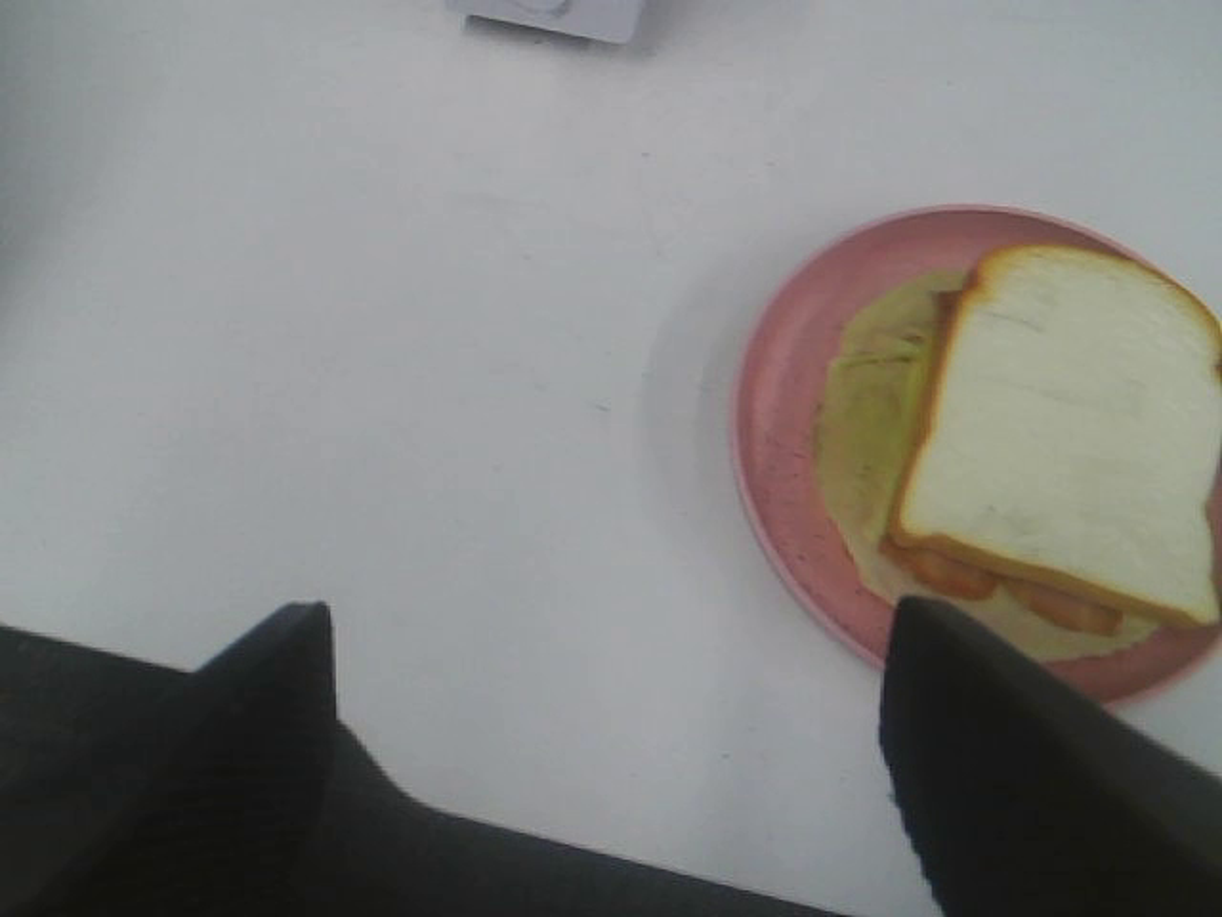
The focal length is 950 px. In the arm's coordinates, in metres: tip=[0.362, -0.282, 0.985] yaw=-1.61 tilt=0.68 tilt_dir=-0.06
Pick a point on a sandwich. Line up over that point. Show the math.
Sandwich: at (1060, 432)
Where the gripper would land: (580, 710)
Gap right in the image ≈ 0.171 m
Gap up in the image ≈ 0.095 m
Image right, in the arm's axes = (cos(yaw), sin(yaw)) = (cos(-1.61), sin(-1.61)) = (-0.039, -0.999)
Image up, in the arm's axes = (-sin(yaw), cos(yaw)) = (0.999, -0.039)
Move = gap right × image right + gap up × image up = 0.171 × (-0.039, -0.999) + 0.095 × (0.999, -0.039) = (0.088, -0.175) m
New position = tip + move = (0.362, -0.282) + (0.088, -0.175) = (0.450, -0.457) m
Length of the move = √(0.088² + (-0.175)²) = 0.196 m
Lined up before moving (within 0.02 m)? 0.196 ≥ 0.02, so no
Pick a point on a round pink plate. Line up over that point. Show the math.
Round pink plate: at (781, 432)
Where the gripper would land: (580, 710)
Gap right in the image ≈ 0.083 m
Gap up in the image ≈ 0.110 m
Image right, in the arm's axes = (cos(yaw), sin(yaw)) = (cos(-1.61), sin(-1.61)) = (-0.039, -0.999)
Image up, in the arm's axes = (-sin(yaw), cos(yaw)) = (0.999, -0.039)
Move = gap right × image right + gap up × image up = 0.083 × (-0.039, -0.999) + 0.110 × (0.999, -0.039) = (0.107, -0.087) m
New position = tip + move = (0.362, -0.282) + (0.107, -0.087) = (0.469, -0.369) m
Length of the move = √(0.107² + (-0.087)²) = 0.138 m
Lined up before moving (within 0.02 m)? 0.138 ≥ 0.02, so no
